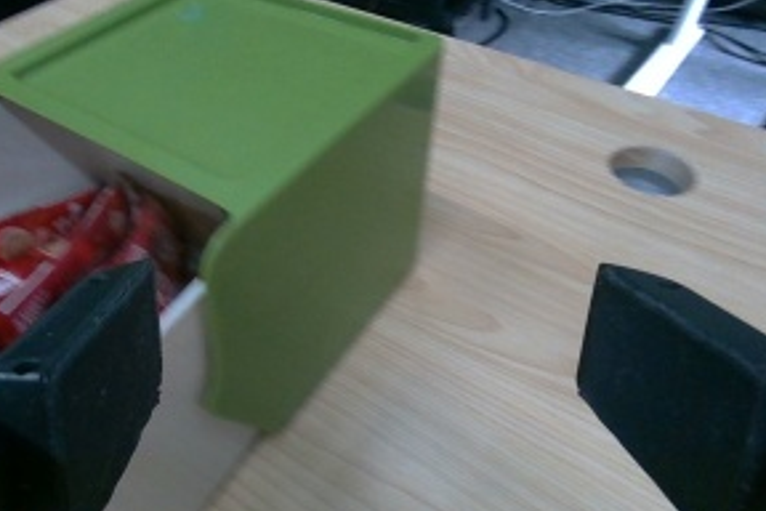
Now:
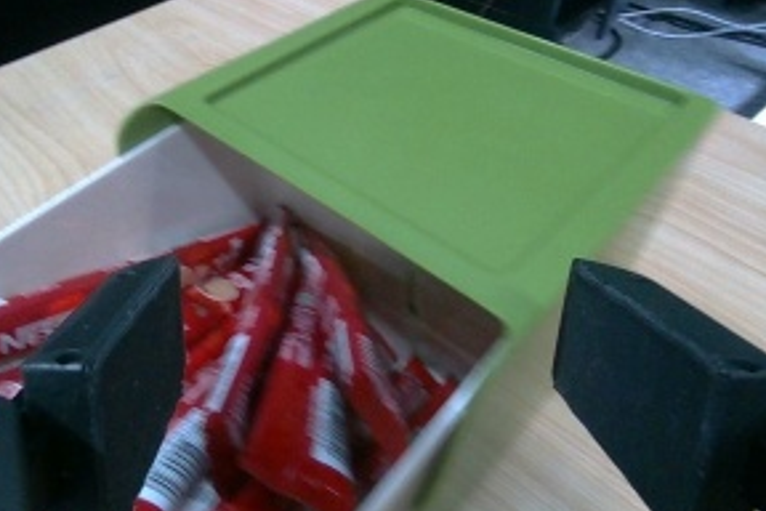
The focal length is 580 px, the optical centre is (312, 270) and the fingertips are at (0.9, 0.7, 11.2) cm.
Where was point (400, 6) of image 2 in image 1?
out of view
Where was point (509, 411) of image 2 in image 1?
[319, 323]
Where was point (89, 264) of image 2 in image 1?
out of view
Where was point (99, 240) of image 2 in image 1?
out of view
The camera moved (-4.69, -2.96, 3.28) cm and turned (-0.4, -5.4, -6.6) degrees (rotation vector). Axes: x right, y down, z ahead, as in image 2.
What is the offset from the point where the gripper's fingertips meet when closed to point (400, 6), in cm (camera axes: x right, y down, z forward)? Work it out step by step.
In image 1: out of view, so can't triangulate
Depth ≈ 24.0 cm
Right of the camera = (x − centre x) × depth ÷ focal length = (400 − 312) × 24.0 ÷ 580 = 3.6 cm
Down from the camera = (y − centre y) × depth ÷ focal length = (6 − 270) × 24.0 ÷ 580 = -10.9 cm
From the fingertips = (right, down, depth) − fingertips = (3.6, -10.9, 24.0) − (0.9, 0.7, 11.2) = (2.7, -11.6, 12.8) cm
Between the fingers? no
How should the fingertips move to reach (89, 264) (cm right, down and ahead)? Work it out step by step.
In image 1: out of view, so can't triangulate
Depth ≈ 19.7 cm
Right of the camera = (x − centre x) × depth ÷ focal length = (89 − 312) × 19.7 ÷ 580 = -7.6 cm
Down from the camera = (y − centre y) × depth ÷ focal length = (264 − 270) × 19.7 ÷ 580 = -0.2 cm
From the fingertips = (right, down, depth) − fingertips = (-7.6, -0.2, 19.7) − (0.9, 0.7, 11.2) = (-8.5, -0.9, 8.5) cm
Between the fingers? no
